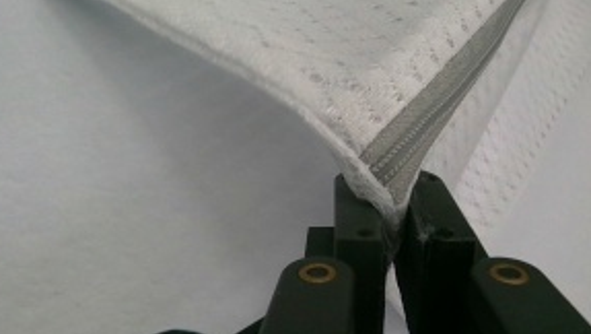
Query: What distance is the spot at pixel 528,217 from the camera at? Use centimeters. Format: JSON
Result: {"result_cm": 16.3}
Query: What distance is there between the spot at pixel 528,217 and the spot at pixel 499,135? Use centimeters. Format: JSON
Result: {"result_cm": 3.4}
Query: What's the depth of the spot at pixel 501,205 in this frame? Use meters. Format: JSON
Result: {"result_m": 0.159}
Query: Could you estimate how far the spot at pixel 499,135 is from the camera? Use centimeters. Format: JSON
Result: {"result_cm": 16.8}
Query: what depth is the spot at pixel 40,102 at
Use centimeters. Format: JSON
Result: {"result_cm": 12.1}
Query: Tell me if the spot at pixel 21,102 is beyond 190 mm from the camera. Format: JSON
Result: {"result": false}
